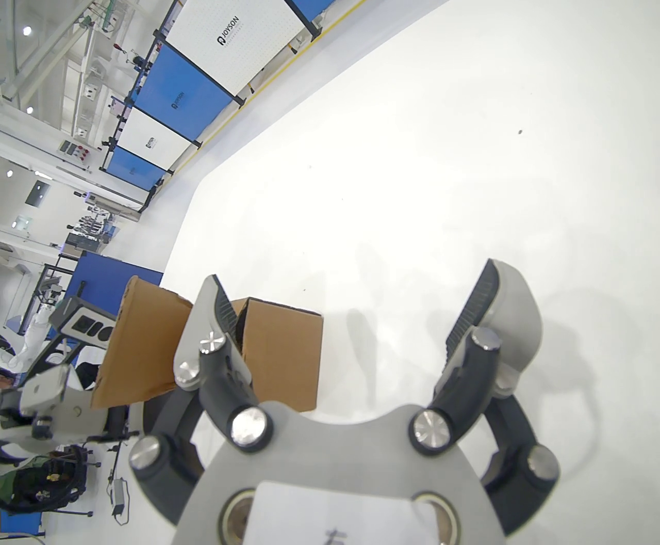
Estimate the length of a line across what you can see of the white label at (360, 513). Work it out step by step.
Actual span ≈ 3.4 cm
Opposite edges: (249, 513), (436, 513)
Apparent span = 436 − 249 = 187 px
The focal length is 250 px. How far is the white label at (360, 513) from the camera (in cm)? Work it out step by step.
Depth = focal length × actual span ÷ apparent span = 250 × 3.4 ÷ 187 = 4.5 cm
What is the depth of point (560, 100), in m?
0.174
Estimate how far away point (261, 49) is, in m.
2.888
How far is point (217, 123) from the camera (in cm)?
399.0
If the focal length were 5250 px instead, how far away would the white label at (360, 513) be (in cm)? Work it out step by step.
Depth = focal length × actual span ÷ apparent span = 5250 × 3.4 ÷ 187 = 95.5 cm
